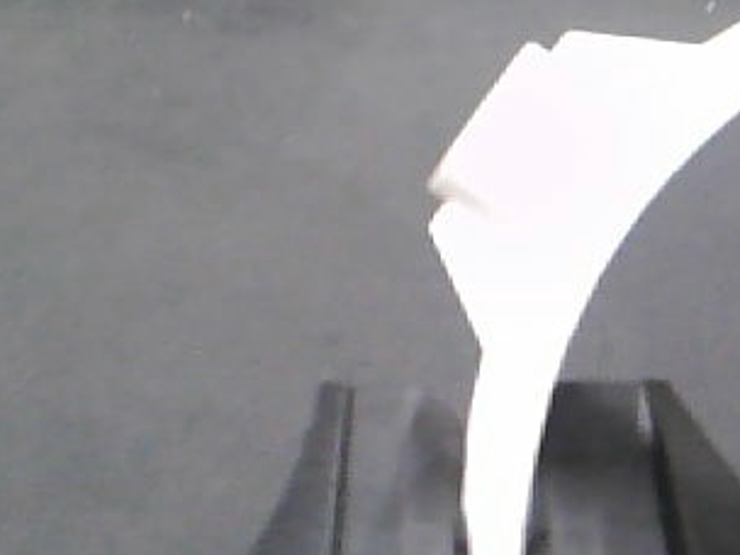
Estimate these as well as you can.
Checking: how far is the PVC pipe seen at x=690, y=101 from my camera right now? About 12.8 centimetres.
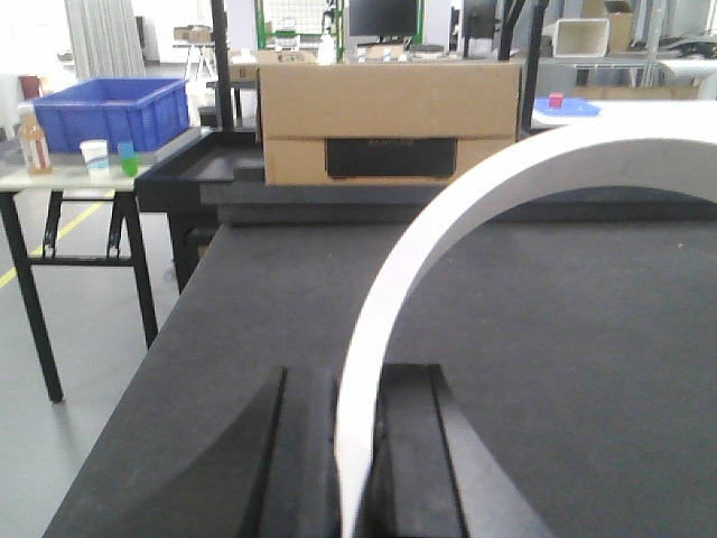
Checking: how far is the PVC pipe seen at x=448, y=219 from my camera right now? About 11.3 centimetres.
